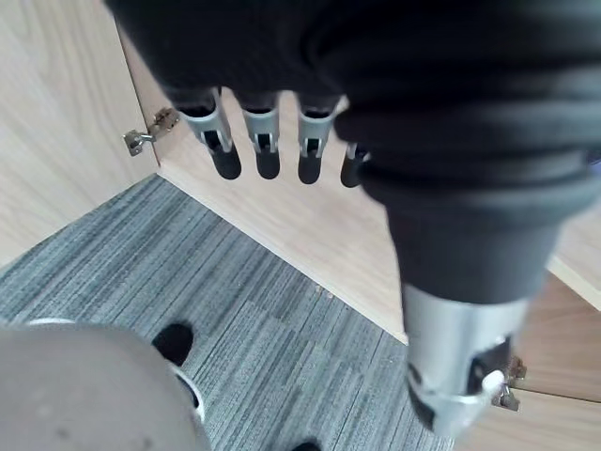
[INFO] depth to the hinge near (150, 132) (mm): 442
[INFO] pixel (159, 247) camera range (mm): 557
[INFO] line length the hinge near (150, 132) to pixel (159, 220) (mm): 191
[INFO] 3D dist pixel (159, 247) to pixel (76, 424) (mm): 489
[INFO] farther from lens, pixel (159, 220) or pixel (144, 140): pixel (159, 220)
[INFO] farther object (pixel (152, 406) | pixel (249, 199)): pixel (249, 199)
